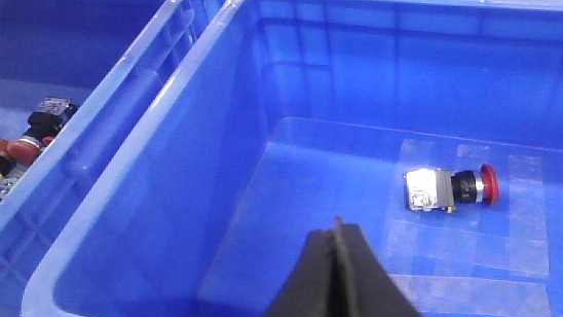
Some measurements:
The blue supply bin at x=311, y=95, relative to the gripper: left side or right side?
Left, I think.

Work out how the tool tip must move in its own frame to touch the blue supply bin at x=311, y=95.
Shift 0.021 metres left, 0.082 metres down and 0.404 metres forward.

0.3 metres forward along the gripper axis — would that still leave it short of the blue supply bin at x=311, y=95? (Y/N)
Y

